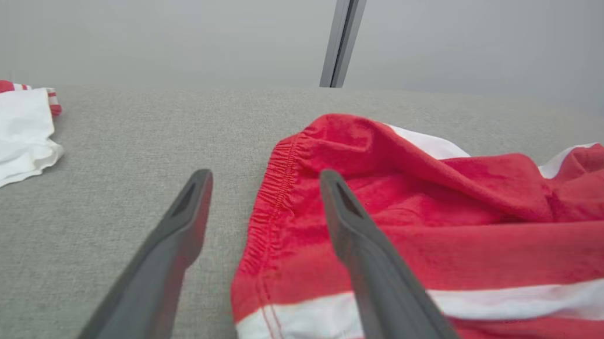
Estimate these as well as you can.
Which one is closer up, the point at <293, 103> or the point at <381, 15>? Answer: the point at <293, 103>
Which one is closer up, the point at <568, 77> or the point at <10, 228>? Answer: the point at <10, 228>
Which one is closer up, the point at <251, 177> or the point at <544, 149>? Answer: the point at <251, 177>
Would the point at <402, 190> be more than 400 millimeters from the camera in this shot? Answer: no
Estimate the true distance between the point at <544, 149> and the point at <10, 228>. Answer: 516 millimeters
